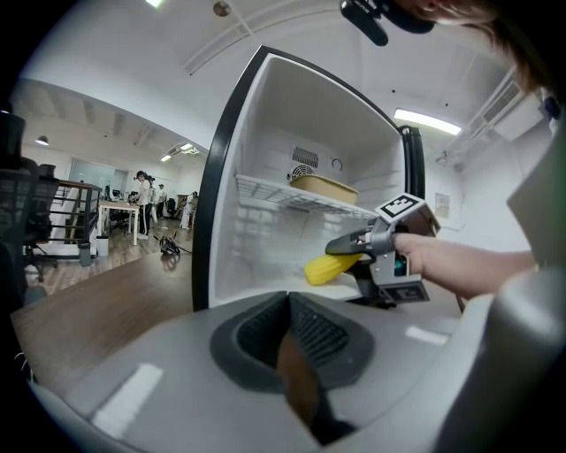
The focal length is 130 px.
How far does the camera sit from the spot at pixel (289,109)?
11.5 in

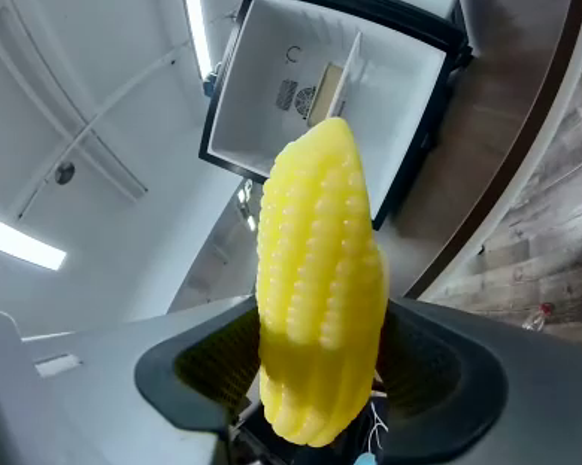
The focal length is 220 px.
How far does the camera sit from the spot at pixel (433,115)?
14.6 in

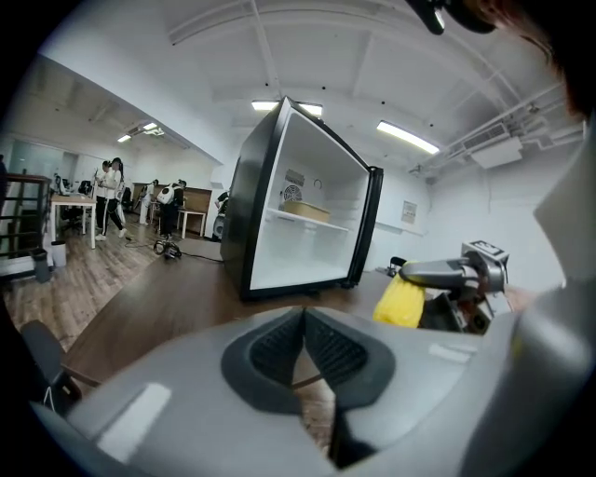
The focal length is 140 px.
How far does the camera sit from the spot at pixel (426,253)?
140.3 in

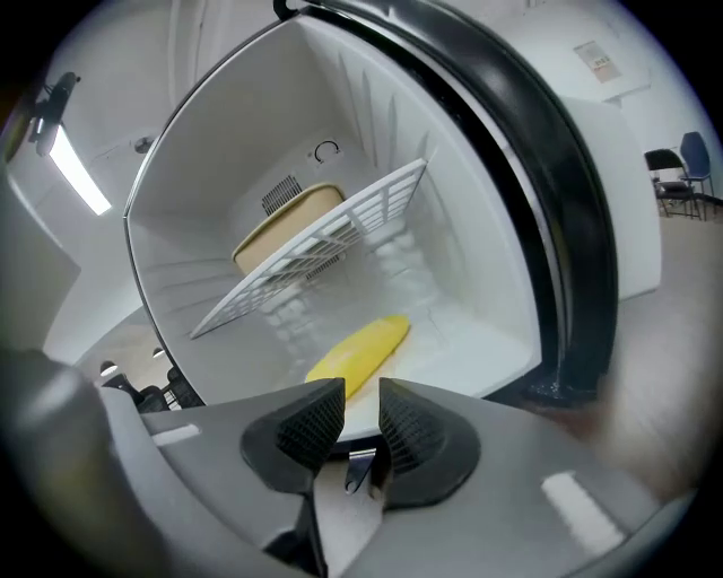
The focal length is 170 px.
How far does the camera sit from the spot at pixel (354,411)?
6.3 in

